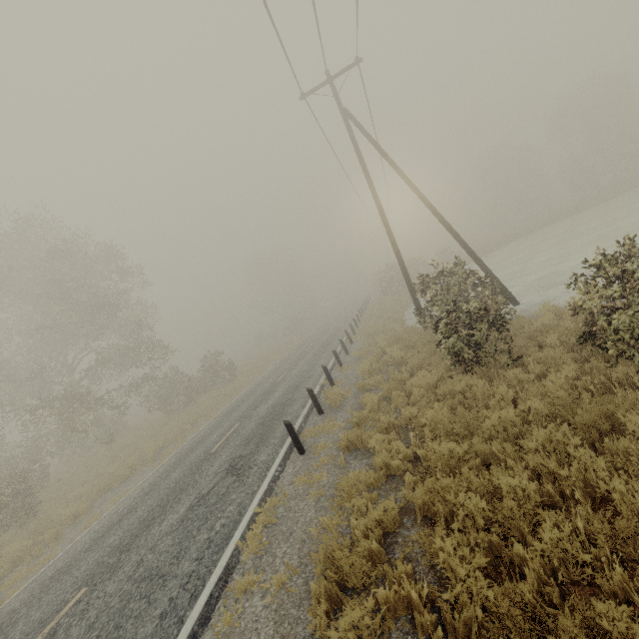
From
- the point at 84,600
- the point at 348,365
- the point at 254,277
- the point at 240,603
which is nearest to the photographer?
the point at 240,603

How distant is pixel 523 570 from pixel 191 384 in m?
29.0

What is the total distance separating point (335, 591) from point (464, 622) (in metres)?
1.55

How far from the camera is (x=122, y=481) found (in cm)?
1477

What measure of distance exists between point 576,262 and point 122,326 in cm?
3006

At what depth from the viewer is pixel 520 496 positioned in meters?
4.26

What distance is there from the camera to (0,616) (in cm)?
750

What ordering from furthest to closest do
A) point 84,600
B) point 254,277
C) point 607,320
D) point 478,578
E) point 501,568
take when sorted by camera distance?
point 254,277
point 84,600
point 607,320
point 501,568
point 478,578

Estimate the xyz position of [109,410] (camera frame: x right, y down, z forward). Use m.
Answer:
(-15.47, 6.72, 23.52)

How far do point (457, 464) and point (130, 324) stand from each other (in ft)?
99.5

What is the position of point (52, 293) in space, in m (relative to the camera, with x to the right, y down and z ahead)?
(-16.81, -1.67, 20.11)

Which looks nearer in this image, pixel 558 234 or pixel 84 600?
pixel 84 600

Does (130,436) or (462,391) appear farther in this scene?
(130,436)

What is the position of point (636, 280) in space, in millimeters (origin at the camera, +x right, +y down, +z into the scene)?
(5794, -721, 5840)

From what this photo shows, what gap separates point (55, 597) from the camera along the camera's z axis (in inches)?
276

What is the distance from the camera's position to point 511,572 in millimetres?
3504

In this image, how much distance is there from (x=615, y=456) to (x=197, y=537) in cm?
755

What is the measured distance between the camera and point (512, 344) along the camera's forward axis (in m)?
8.67

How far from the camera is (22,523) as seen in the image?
14633mm

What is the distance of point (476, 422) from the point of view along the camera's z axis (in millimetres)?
6047

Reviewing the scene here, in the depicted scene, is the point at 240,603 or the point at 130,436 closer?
the point at 240,603

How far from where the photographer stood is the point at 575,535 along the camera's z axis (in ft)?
12.5
